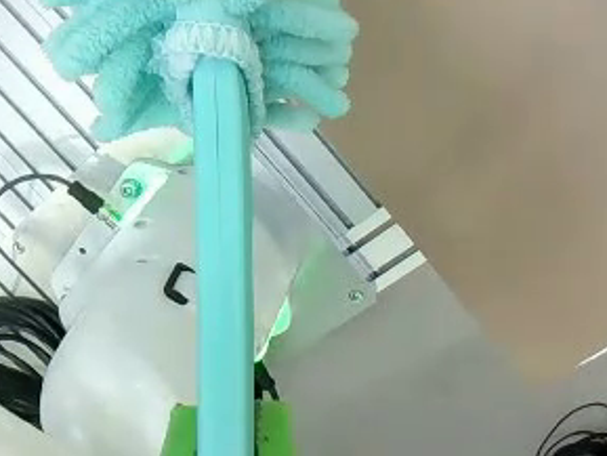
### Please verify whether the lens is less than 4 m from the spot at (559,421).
yes

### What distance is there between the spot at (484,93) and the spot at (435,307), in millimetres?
1094

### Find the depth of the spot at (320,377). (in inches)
61.5

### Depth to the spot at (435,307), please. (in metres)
1.460

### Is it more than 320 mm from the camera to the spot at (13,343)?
yes

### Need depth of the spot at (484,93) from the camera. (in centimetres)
40.2

